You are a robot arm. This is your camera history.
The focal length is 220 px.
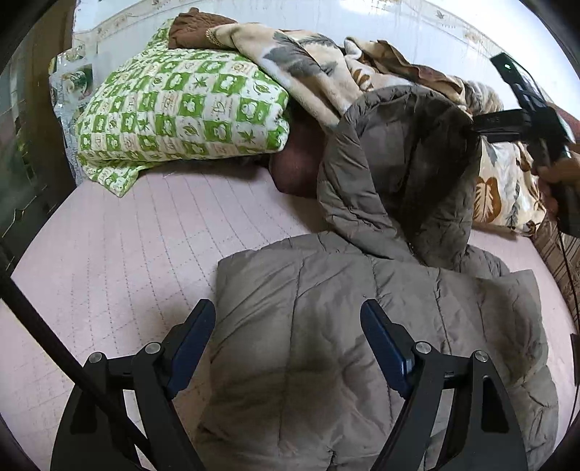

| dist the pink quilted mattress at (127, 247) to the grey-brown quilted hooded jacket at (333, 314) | 300mm. |
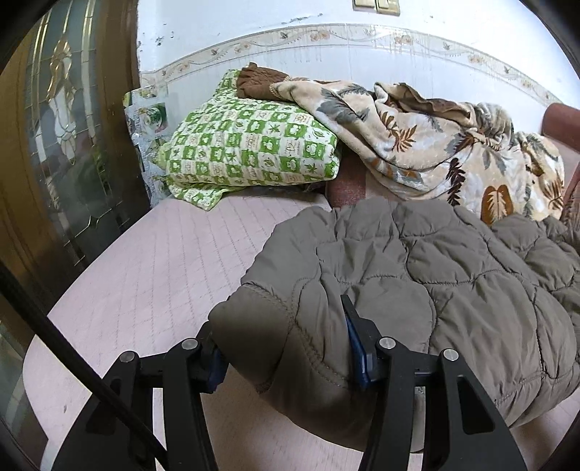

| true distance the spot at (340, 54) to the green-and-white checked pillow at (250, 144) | 519mm. |
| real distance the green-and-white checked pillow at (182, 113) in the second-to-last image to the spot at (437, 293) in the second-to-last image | 408mm. |
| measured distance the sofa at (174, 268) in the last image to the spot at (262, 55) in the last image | 794mm. |
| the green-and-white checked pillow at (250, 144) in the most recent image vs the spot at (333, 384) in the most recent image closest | The spot at (333, 384) in the most recent image. |
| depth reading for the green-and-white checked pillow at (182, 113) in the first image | 268mm. |
